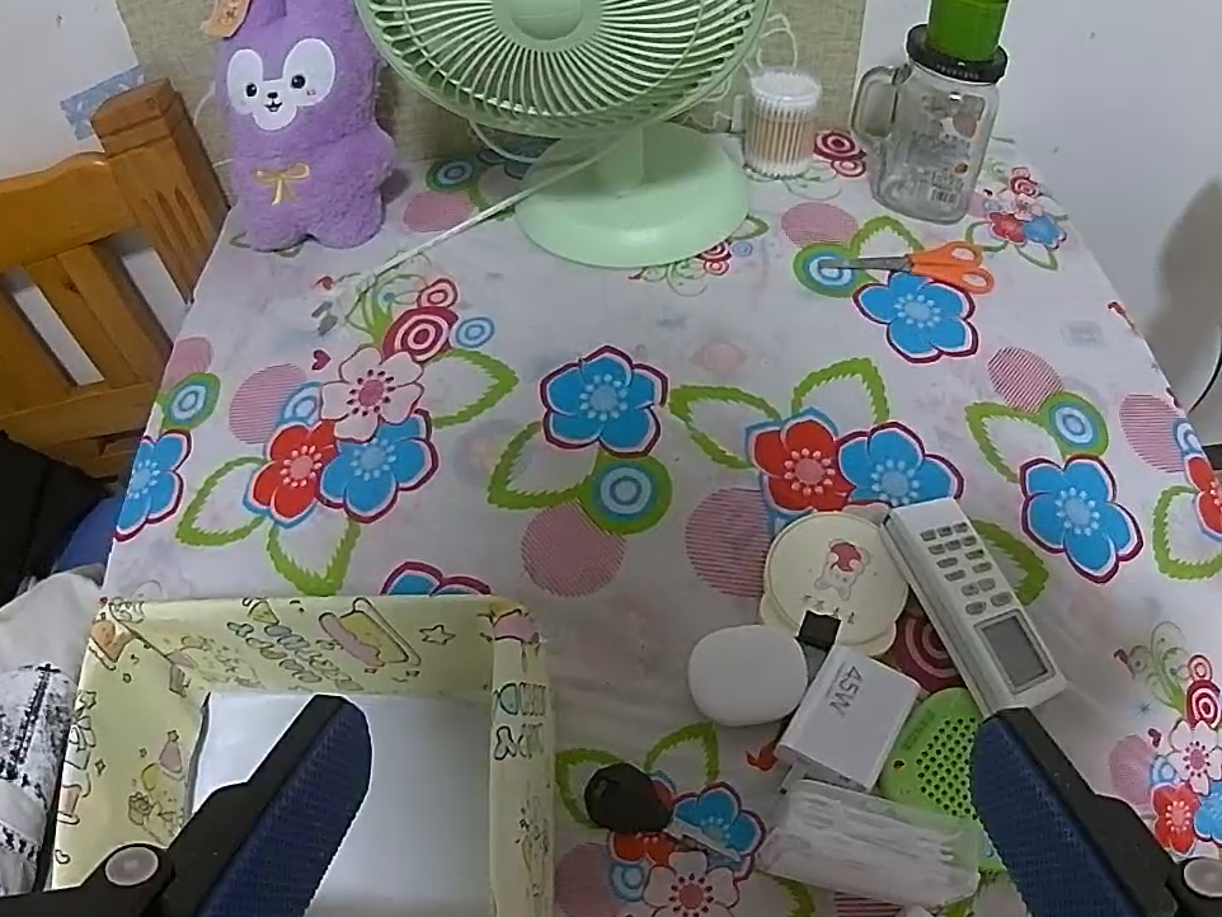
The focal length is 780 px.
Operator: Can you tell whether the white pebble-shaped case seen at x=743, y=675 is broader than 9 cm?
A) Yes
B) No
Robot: B) No
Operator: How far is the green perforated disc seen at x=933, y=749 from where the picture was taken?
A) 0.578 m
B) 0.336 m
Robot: B) 0.336 m
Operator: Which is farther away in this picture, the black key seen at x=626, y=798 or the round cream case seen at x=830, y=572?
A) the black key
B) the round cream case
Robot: B) the round cream case
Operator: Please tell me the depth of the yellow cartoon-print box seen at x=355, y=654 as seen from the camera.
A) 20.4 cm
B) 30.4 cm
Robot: B) 30.4 cm
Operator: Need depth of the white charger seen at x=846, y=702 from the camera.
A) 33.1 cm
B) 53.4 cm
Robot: A) 33.1 cm
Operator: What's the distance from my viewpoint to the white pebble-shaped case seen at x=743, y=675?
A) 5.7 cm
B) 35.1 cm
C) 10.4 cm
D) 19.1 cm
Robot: B) 35.1 cm
